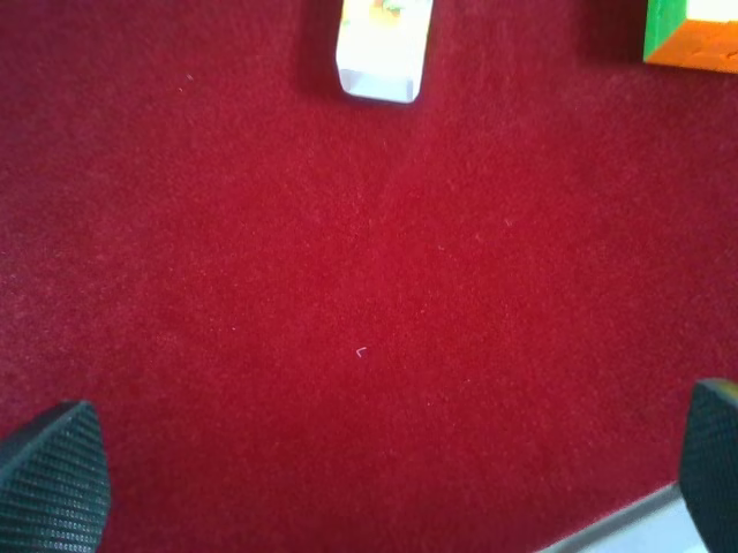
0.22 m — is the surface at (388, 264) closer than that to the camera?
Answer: no
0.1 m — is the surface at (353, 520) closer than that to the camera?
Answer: no
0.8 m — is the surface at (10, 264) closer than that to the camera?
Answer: yes
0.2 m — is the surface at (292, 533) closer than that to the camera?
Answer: no
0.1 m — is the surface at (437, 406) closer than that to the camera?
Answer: no
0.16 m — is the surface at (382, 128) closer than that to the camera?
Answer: no
